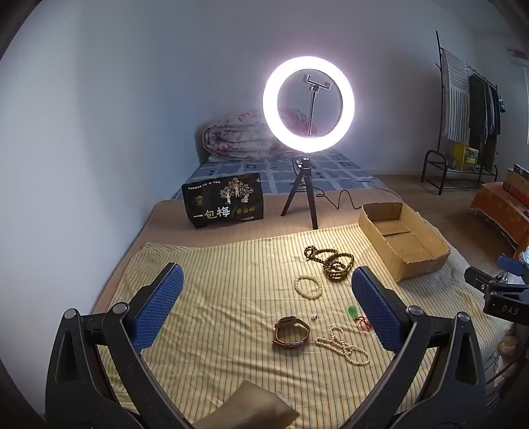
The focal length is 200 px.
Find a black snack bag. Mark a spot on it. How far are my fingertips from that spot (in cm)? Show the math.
Where the fingertips would meet: at (264, 261), depth ≈ 13.1 cm
Black snack bag: at (232, 197), depth ≈ 59.0 cm
Ahead = object depth - fingertip depth = 59.0 - 13.1 = 45.9 cm
Right of the fingertips ≈ -9.5 cm
Down from the fingertips ≈ -6.6 cm
Distance = sqrt(ahead^2 + right^2 + down^2) = sqrt(45.9^2 + (-9.5)^2 + (-6.6)^2) = 47.3 cm
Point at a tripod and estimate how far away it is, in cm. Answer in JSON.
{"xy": [305, 170], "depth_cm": 55.4}
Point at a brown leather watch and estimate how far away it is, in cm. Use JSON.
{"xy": [289, 320], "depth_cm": 30.1}
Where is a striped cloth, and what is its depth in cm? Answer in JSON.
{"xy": [214, 341], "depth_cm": 28.5}
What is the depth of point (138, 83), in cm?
51.3
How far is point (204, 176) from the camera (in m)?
1.087
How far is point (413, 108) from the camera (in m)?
1.531
